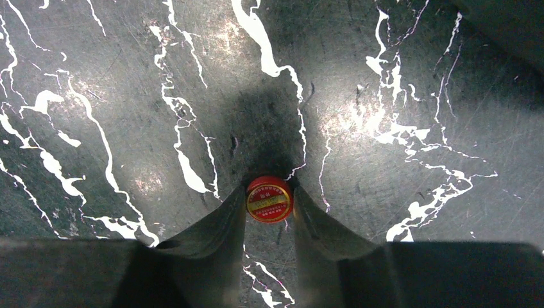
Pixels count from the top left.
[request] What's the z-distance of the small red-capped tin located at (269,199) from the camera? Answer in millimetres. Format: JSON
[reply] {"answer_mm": 142}
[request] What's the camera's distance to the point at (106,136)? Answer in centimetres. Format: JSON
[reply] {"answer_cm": 14.0}
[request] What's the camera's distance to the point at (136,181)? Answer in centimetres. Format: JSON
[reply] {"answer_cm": 15.1}
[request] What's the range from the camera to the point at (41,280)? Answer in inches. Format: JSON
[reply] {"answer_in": 1.2}
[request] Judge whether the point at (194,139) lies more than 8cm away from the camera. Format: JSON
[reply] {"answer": true}
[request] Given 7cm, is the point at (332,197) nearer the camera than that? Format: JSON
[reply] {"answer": false}
